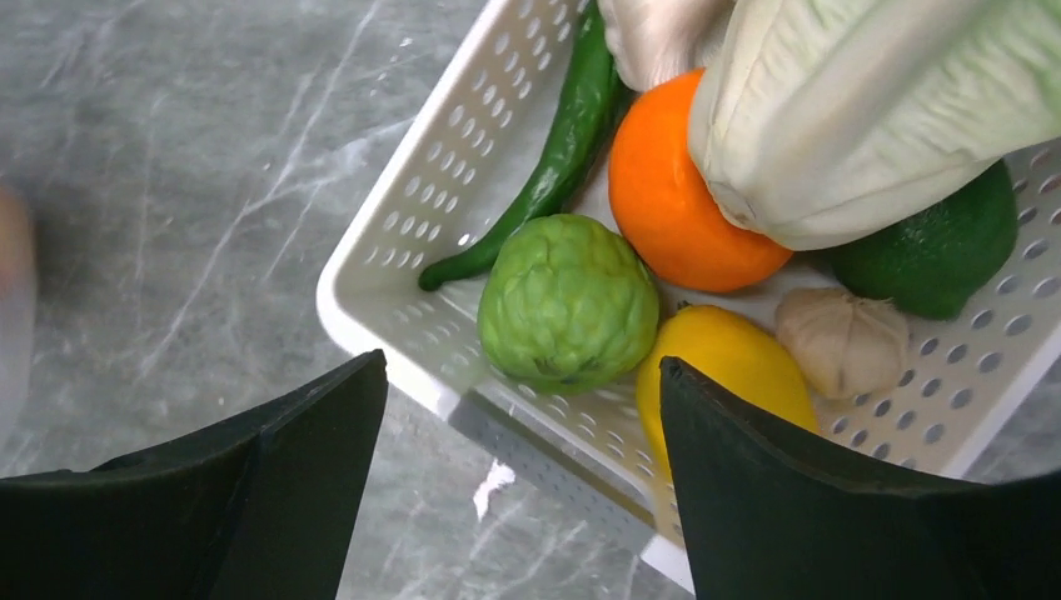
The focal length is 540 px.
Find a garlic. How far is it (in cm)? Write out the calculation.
Location: (841, 331)
Edges: (842, 289), (842, 399)
Span in the image = 399 - 289 = 110 px
Actual span ≈ 4.3 cm
Distance from the camera = focal length × actual span / span in the image = 540 × 4.3 / 110 = 21.1 cm
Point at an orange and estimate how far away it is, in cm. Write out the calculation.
Location: (705, 255)
Edges: (637, 100), (730, 290)
Span in the image = √((730 - 637)² + (290 - 100)²) = 212 px
Actual span ≈ 7.9 cm
Distance from the camera = focal length × actual span / span in the image = 540 × 7.9 / 212 = 20.1 cm
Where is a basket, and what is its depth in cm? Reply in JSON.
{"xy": [462, 163], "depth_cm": 22.4}
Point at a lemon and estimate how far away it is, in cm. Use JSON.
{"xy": [708, 336], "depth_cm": 20.7}
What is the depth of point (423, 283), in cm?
25.3
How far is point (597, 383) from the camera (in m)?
0.210
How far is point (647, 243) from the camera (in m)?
0.204
